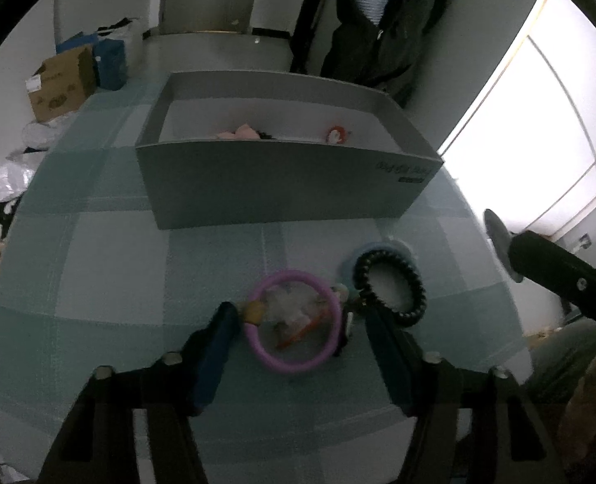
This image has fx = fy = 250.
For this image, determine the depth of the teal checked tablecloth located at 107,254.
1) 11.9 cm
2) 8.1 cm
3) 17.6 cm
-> 1
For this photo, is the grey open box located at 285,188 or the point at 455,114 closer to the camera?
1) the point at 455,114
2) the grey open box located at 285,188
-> 2
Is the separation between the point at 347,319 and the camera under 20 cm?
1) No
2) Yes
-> 2
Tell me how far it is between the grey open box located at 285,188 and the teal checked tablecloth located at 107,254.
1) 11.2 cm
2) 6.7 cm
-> 1
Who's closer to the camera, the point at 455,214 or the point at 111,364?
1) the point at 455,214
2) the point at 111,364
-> 2
